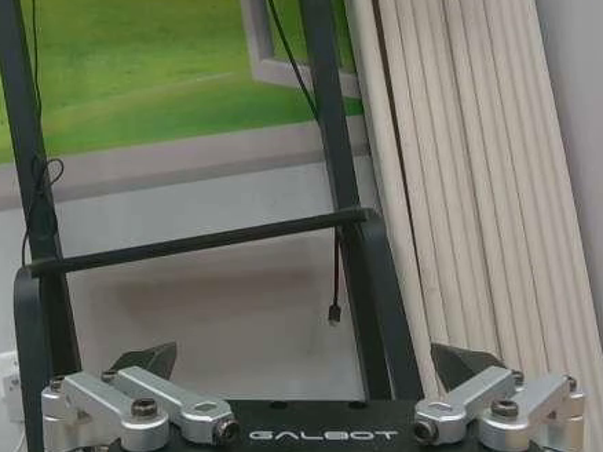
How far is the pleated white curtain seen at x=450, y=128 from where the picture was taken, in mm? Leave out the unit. 1004
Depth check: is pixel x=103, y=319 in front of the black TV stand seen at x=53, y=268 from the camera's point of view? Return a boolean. False
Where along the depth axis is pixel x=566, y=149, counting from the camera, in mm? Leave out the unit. 1088
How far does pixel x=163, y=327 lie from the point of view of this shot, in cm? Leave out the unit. 102.3
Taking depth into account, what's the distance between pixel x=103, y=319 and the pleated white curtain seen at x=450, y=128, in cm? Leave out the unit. 73.7
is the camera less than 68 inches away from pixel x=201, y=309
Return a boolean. True
